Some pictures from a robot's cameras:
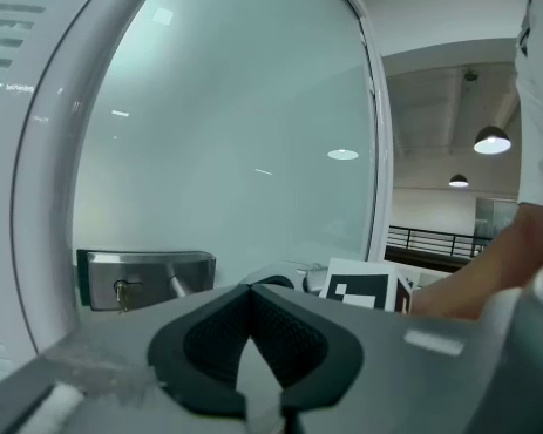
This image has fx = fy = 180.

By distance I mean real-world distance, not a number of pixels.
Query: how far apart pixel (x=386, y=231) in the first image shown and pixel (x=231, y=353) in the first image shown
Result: 86.8 cm
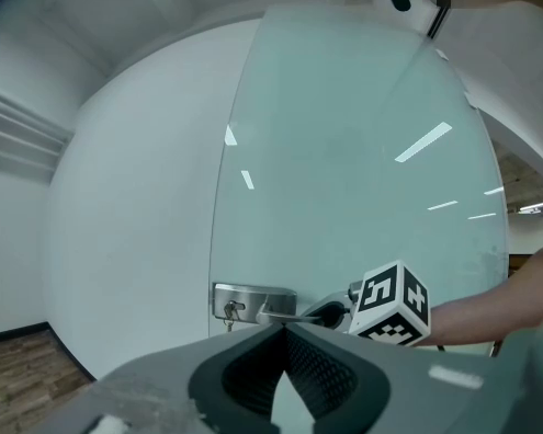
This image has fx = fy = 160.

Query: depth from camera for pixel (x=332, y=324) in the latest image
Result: 23.1 cm
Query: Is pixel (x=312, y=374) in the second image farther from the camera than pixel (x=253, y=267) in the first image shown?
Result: no
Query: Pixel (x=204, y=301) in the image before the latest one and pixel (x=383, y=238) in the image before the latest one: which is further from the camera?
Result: pixel (x=383, y=238) in the image before the latest one
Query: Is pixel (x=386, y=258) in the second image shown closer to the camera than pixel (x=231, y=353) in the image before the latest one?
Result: no
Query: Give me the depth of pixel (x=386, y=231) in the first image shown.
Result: 76.2 cm
